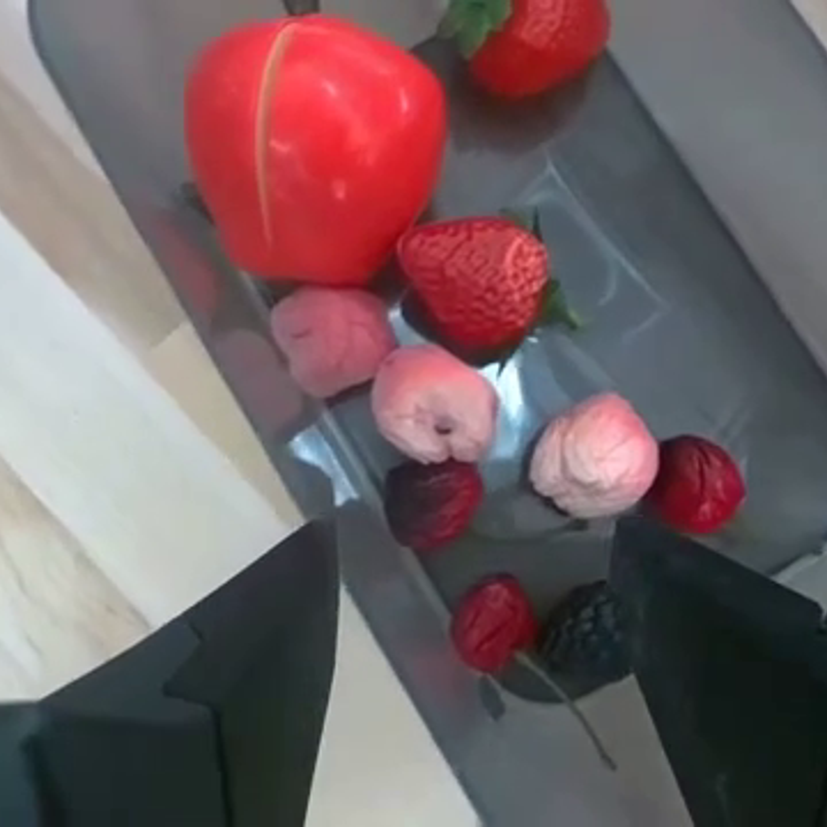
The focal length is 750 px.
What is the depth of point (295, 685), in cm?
7.9
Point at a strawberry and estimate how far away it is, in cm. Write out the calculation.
Pixel: (529, 42)
Edge pixels: (460, 49), (603, 49)
Span in the image = 603 − 460 = 143 px
Physical span ≈ 3.7 cm
Distance = focal length × physical span ÷ span in the image = 750 × 3.7 ÷ 143 = 19.4 cm
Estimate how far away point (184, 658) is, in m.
0.065
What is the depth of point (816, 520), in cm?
20.0
